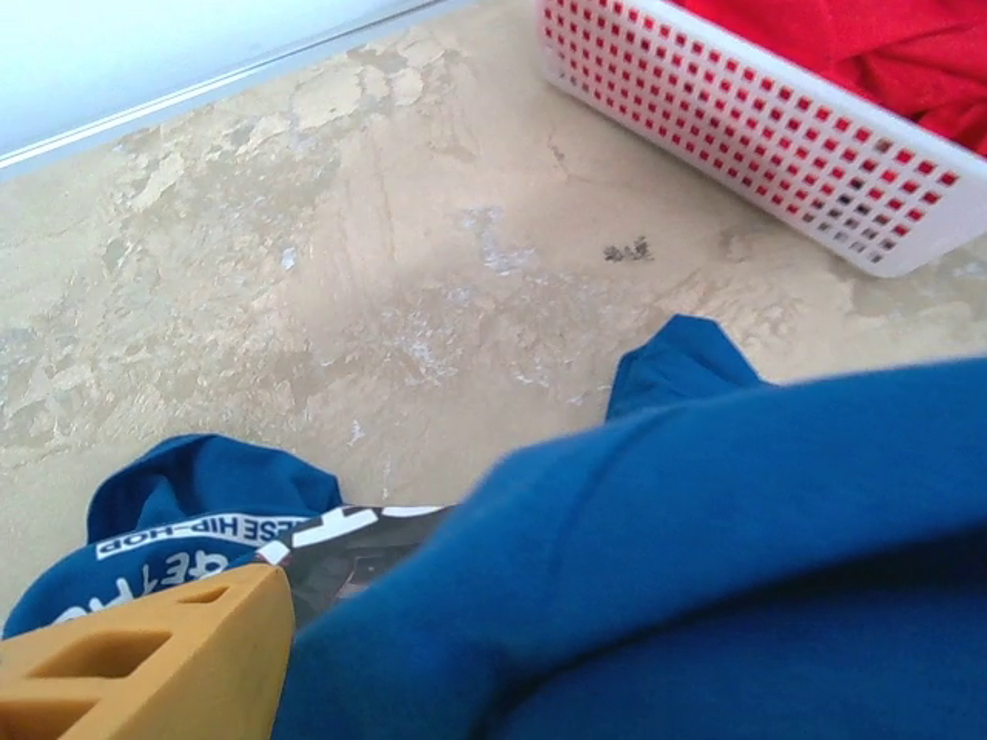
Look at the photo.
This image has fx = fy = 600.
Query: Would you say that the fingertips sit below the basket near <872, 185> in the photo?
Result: Yes.
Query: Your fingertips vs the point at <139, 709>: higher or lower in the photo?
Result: Higher.
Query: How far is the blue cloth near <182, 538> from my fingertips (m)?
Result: 0.157 m.
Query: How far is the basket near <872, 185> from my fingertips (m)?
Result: 0.310 m.
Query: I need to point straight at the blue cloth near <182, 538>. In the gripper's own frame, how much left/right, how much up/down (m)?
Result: Left 0.107 m, down 0.072 m.
